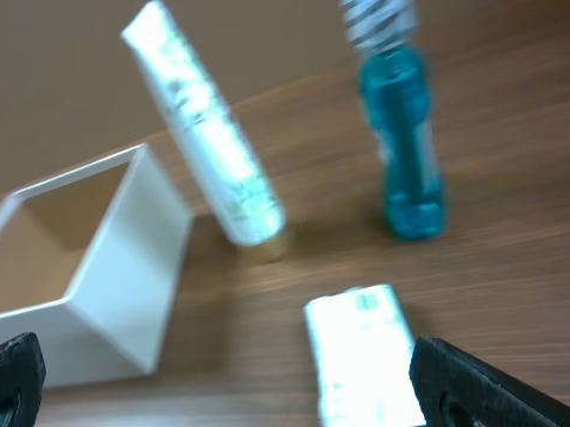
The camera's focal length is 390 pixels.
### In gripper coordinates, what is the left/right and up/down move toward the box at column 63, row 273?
212 millimetres to the left, then 188 millimetres down

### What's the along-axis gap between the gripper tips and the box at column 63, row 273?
About 317 millimetres

